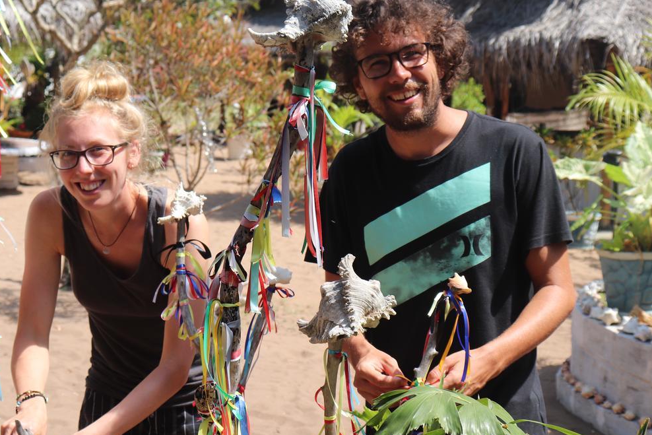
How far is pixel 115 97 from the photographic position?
6.41 ft

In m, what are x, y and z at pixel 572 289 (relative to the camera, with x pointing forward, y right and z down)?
(1.89, 0.59, 0.17)

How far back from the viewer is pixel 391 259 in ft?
6.33

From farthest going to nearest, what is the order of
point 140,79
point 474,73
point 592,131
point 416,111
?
point 474,73
point 592,131
point 140,79
point 416,111

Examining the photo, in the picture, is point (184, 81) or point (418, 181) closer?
point (418, 181)

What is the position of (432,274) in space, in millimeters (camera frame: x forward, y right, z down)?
(1891, 257, 139)

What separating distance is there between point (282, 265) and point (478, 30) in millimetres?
6061

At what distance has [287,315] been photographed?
6578mm

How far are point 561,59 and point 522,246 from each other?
9.78m

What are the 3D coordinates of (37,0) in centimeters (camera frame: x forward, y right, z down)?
(718, -264, -198)

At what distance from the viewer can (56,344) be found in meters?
5.68

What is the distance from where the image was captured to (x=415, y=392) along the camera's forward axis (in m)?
1.27

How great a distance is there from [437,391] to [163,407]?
1.01 metres

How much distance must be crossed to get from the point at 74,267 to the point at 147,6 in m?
7.54

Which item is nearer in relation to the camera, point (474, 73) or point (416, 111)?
point (416, 111)

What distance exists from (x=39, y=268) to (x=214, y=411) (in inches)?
34.2

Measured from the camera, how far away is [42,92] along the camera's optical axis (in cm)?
1544

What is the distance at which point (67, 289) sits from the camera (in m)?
7.18

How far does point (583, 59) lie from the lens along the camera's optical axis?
1075 centimetres

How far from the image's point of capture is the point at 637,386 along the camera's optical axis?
4239 millimetres

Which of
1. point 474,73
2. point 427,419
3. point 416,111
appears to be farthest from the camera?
point 474,73

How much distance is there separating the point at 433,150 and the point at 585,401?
3.16 m

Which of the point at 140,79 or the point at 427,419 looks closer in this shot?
the point at 427,419
